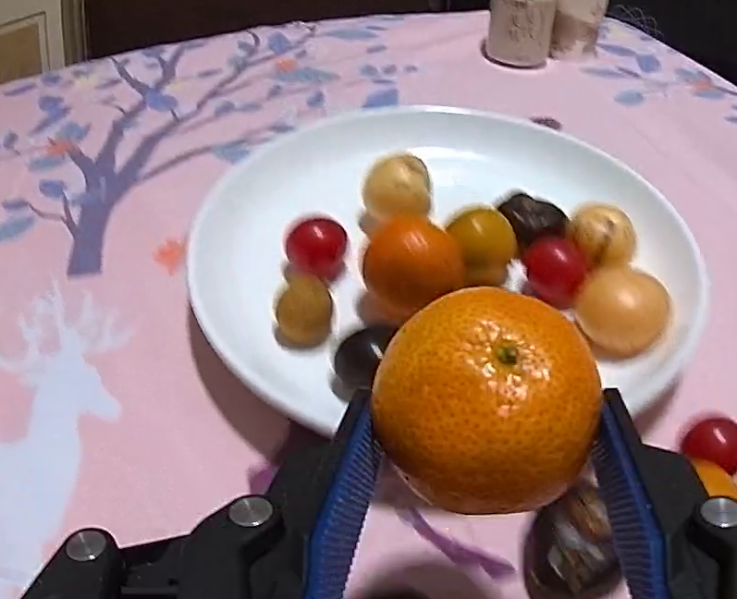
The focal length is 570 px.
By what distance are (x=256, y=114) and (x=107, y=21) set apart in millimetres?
978

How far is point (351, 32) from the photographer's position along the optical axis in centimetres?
57.5

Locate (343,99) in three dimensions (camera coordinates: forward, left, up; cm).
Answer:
(46.0, 2.5, 16.7)

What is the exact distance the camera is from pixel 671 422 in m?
0.22

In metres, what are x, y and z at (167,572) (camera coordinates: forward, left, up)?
(0.076, 0.032, -0.041)

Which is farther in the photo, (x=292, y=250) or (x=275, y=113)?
(x=275, y=113)

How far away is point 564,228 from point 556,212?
11 mm

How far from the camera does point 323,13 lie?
4.014 ft

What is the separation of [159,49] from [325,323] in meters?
0.48

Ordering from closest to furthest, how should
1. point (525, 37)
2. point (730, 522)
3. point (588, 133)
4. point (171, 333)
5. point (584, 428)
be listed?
point (730, 522) → point (584, 428) → point (171, 333) → point (588, 133) → point (525, 37)

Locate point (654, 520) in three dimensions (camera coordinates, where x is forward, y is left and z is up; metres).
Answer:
(0.073, -0.041, -0.034)

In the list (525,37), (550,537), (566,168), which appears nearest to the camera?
(550,537)

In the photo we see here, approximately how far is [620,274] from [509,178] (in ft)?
0.43

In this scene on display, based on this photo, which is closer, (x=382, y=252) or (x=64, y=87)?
(x=382, y=252)

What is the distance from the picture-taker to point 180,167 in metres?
0.38

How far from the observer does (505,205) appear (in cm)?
29.2

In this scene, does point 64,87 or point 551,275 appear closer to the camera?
point 551,275

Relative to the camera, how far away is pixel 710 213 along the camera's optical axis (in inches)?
13.21

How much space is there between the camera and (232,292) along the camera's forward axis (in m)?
0.26

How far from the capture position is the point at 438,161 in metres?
0.36

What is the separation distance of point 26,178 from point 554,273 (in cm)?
38.8

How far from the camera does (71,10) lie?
103.6 cm

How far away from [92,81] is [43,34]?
2.601ft
